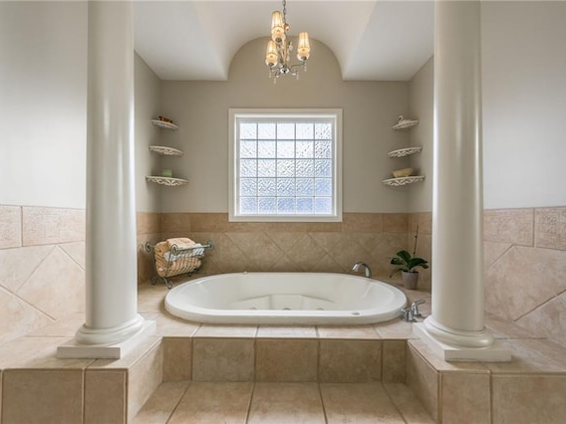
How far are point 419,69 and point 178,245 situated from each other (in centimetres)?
259

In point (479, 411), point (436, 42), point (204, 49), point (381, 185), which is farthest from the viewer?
point (381, 185)

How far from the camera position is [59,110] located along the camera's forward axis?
4.85ft

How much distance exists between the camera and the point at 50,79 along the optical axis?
4.68 ft

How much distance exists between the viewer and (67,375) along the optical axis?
1056 mm

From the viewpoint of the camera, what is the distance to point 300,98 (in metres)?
2.64

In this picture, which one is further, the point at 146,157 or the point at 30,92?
the point at 146,157

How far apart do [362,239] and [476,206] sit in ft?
4.85

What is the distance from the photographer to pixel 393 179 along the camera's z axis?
94.7 inches

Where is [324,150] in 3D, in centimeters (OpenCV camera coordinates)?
(42, -62, 274)

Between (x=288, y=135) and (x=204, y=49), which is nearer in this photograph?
(x=204, y=49)

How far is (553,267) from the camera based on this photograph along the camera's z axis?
125 centimetres

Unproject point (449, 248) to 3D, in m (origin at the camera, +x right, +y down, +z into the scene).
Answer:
(0.72, 0.16, 1.17)

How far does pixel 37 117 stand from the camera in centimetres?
136

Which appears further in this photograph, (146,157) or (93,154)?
(146,157)

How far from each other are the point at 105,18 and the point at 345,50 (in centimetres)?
187

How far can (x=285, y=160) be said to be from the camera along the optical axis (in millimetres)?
2777

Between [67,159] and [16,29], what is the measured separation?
62cm

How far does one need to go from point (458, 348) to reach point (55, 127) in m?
2.22

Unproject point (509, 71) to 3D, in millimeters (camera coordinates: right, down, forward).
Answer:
(1241, -772, 1485)

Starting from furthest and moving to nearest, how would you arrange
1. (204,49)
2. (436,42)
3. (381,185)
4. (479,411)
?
(381,185) > (204,49) > (436,42) > (479,411)

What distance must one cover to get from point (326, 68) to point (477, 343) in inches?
97.9

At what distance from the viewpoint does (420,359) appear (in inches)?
46.9
